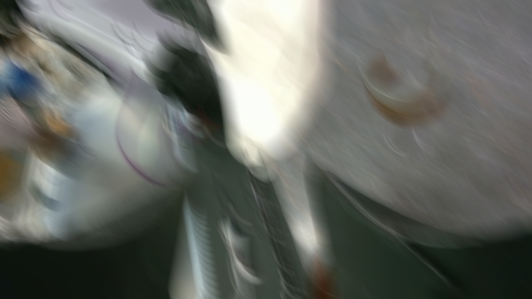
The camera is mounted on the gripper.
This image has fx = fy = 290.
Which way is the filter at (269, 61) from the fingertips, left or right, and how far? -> right 0.7 centimeters
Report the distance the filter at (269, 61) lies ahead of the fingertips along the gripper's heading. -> roughly 0.6 centimeters
